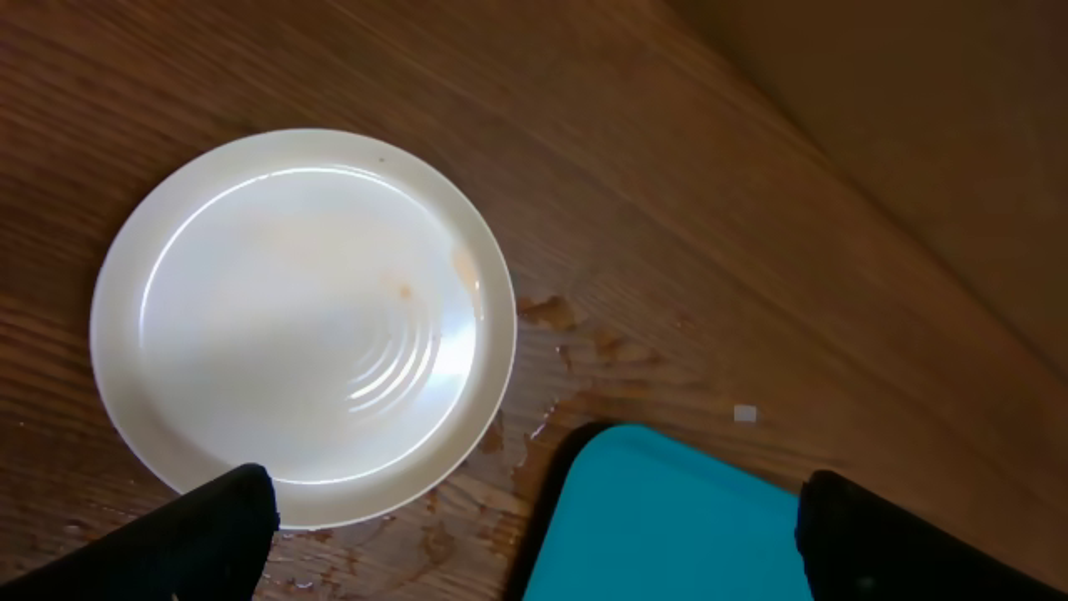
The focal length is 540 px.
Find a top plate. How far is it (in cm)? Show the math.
Pixel: (301, 326)
Edges: (107, 255), (503, 395)
Size in pixels = √((503 − 107)² + (395 − 255)²) = 420 px
Real size ≈ 19.1 cm
Depth = focal length × real size / size in pixels = 540 × 19.1 / 420 = 24.6 cm
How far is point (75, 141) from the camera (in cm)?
23.4
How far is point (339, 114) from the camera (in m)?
0.290
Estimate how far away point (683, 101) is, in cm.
41.6
